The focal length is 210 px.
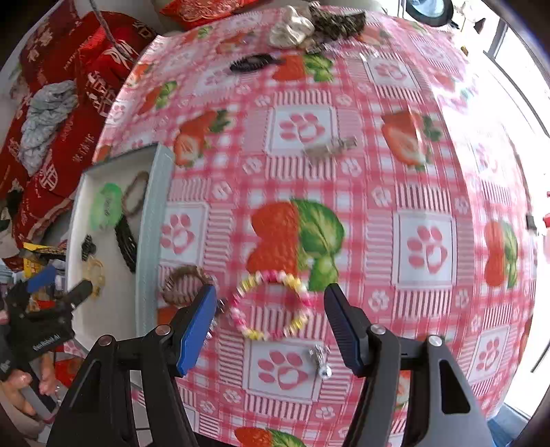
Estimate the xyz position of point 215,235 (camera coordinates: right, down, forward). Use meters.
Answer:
(-0.053, 0.001, 0.204)

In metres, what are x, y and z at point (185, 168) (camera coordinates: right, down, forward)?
(-0.100, -0.079, 0.228)

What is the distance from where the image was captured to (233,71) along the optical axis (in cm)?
24.7

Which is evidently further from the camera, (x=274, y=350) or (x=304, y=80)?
(x=304, y=80)

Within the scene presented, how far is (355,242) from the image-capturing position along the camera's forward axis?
173 millimetres

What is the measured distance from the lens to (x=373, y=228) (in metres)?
0.17

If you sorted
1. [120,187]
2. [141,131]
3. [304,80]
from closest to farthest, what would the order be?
[304,80] → [120,187] → [141,131]

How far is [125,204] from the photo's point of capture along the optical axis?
0.24 metres

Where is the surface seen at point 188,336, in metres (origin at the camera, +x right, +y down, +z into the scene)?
(-0.032, 0.040, 0.073)

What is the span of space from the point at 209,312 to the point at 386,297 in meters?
0.14

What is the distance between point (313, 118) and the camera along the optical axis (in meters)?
0.20

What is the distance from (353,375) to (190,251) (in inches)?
7.99

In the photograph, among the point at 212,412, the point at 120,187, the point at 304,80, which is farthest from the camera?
the point at 120,187

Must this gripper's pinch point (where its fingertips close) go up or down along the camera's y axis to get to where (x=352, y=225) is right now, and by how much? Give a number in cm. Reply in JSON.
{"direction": "up", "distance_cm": 4.5}

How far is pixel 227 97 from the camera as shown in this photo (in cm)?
23.6

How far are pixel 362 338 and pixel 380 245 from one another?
0.396 feet

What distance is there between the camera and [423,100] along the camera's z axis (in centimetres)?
17.5

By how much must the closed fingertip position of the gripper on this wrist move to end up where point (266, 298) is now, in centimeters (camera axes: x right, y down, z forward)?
(-0.4, 2.0, 5.4)

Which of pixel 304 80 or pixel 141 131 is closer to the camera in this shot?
pixel 304 80

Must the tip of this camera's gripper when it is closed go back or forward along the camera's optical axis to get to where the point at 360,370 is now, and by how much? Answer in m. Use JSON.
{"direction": "back", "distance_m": 0.069}

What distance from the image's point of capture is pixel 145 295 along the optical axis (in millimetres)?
186

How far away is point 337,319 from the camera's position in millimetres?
91

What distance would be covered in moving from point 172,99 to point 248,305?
0.33 meters

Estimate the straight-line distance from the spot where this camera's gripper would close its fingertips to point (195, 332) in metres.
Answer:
0.06

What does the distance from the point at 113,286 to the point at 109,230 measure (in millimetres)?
80

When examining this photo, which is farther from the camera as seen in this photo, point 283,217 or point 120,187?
point 120,187

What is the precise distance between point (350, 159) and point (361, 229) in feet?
0.23
